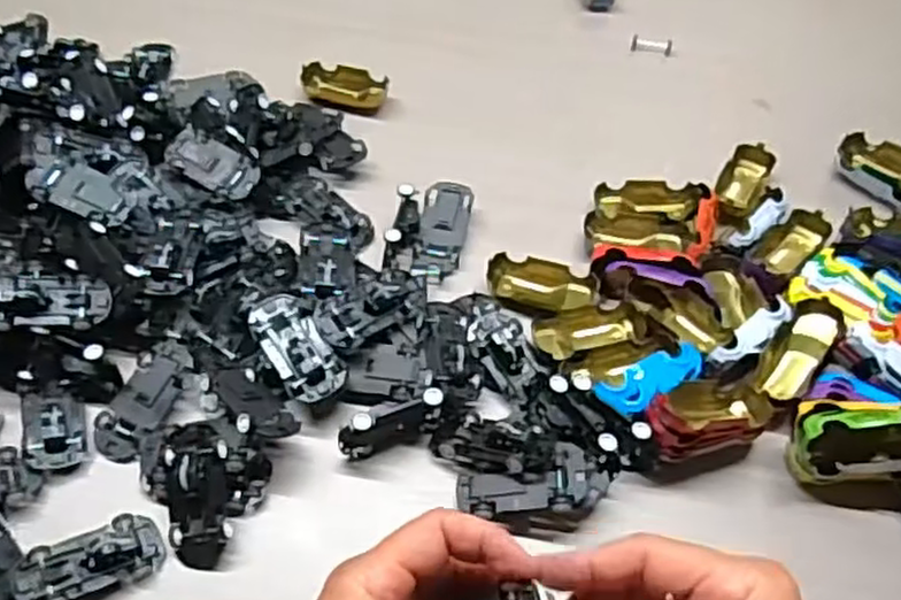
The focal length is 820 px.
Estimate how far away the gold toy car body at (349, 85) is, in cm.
59.1
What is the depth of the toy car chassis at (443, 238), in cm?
51.0
